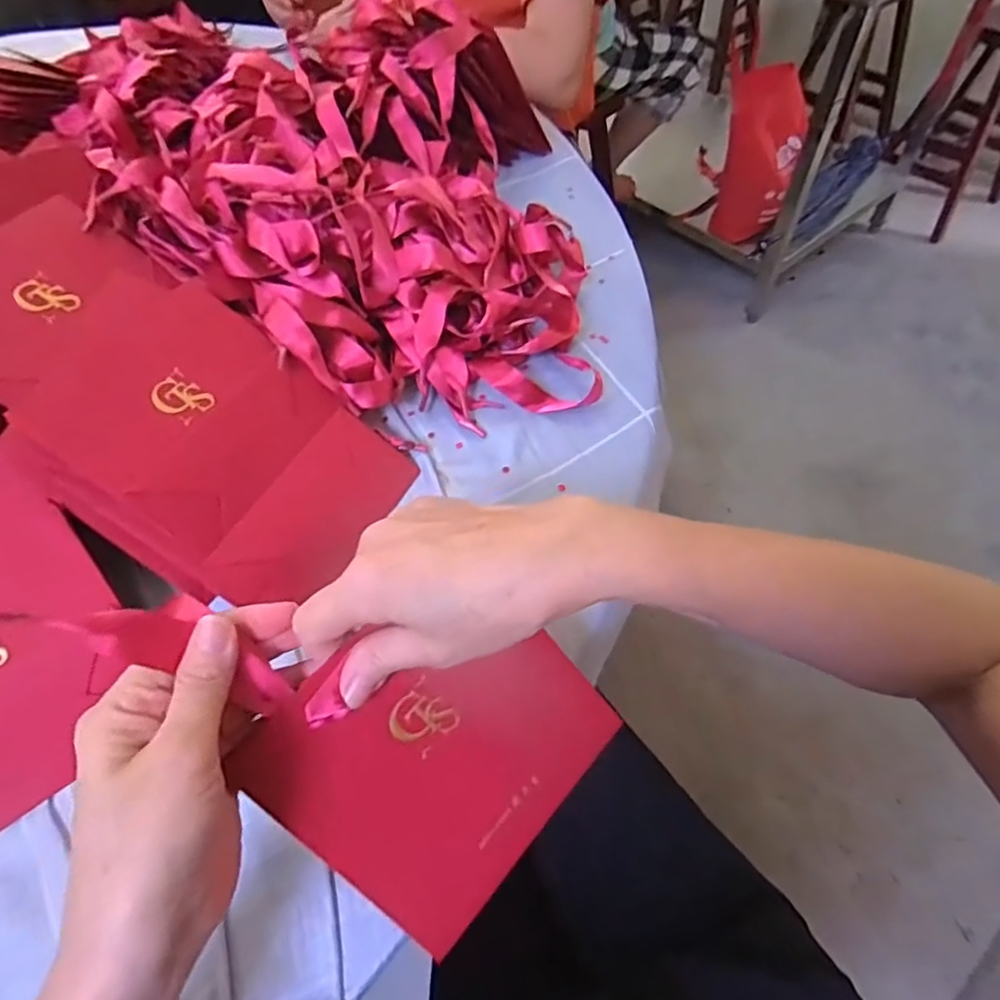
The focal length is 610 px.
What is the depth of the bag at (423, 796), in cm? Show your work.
Endpoints: (544, 634), (339, 875)
True size ≈ 14.8 cm
Size in pixels = √((544 - 339)² + (875 - 634)²) = 316 px
Depth = focal length · true size / size in pixels = 610 · 14.8 / 316 = 28.6 cm
